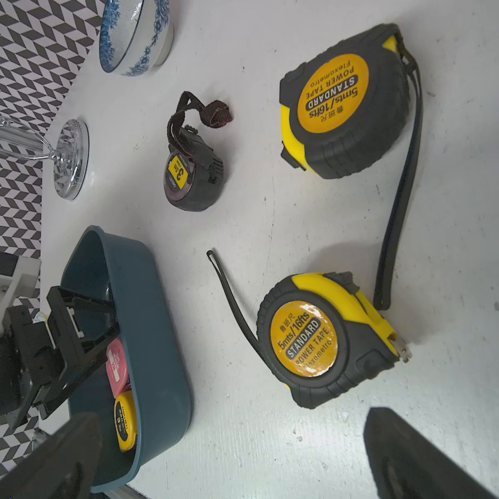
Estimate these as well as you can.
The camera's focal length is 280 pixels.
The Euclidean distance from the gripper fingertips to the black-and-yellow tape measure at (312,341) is 7.5 cm.
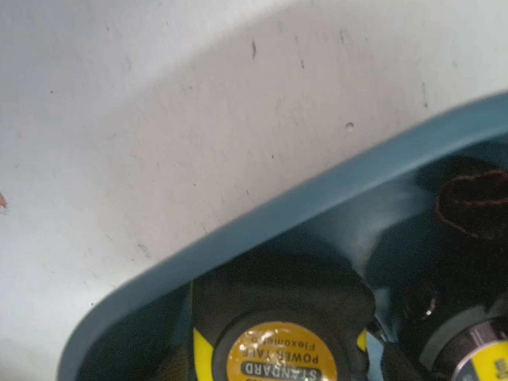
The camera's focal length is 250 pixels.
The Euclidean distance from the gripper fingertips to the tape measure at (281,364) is 1.5 cm.
